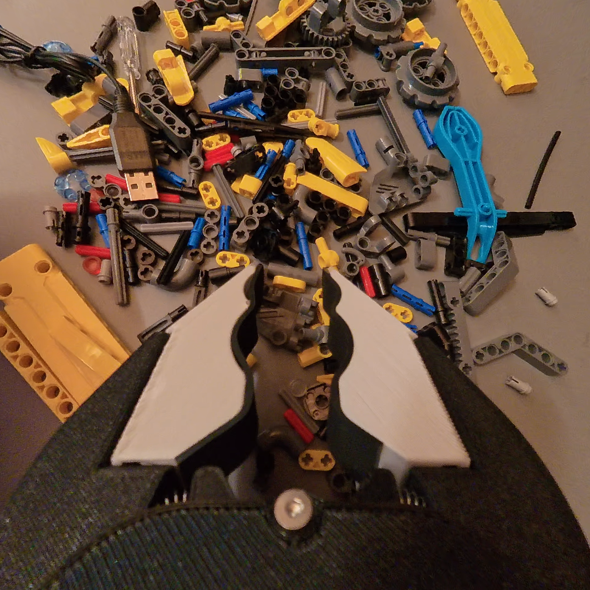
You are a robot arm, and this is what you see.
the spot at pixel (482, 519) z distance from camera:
5.3 cm
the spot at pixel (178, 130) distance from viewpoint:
16.1 cm
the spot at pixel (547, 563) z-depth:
4.8 cm
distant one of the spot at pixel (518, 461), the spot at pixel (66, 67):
the spot at pixel (66, 67)
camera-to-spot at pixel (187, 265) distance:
14.6 cm
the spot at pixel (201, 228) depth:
15.6 cm
